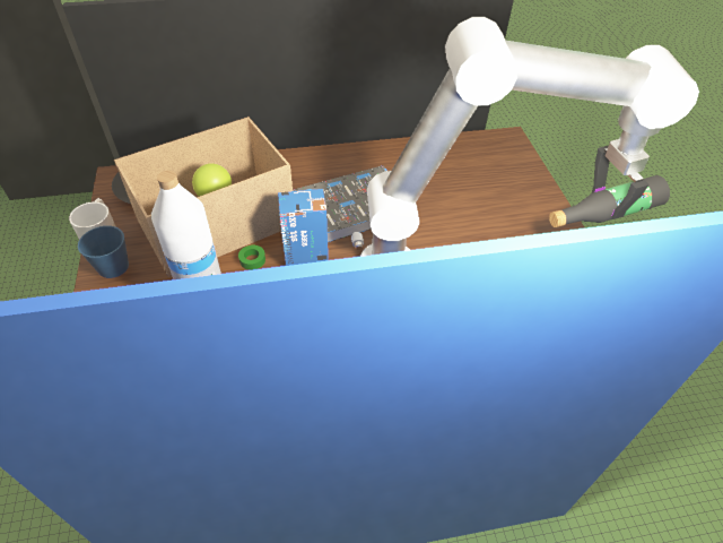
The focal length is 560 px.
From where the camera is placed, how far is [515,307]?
2.421 ft

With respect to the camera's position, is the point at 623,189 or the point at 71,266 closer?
the point at 623,189

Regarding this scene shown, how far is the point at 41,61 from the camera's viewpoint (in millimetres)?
2013

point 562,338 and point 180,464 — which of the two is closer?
point 562,338

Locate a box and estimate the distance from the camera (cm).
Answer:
(304, 226), 109.0 cm

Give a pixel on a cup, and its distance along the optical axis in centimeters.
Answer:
[104, 244], 116.9 centimeters

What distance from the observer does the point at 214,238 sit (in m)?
1.159

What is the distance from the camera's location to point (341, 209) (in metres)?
1.262

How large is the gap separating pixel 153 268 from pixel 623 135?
0.941m

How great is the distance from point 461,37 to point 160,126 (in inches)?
41.93

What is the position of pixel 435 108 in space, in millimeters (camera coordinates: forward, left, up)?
(876, -116, 257)

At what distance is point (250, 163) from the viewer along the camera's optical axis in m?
1.334

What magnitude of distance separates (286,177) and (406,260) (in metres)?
0.592

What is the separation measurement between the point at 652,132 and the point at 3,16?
204.1 centimetres

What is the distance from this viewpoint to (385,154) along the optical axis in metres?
1.447

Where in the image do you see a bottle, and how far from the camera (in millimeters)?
[609,203], 1048 millimeters

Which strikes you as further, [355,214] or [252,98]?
[252,98]

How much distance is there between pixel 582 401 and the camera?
3.320 feet

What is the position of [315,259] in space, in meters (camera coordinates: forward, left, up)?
(1.166, 0.096, 0.025)

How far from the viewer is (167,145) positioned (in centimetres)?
118.1
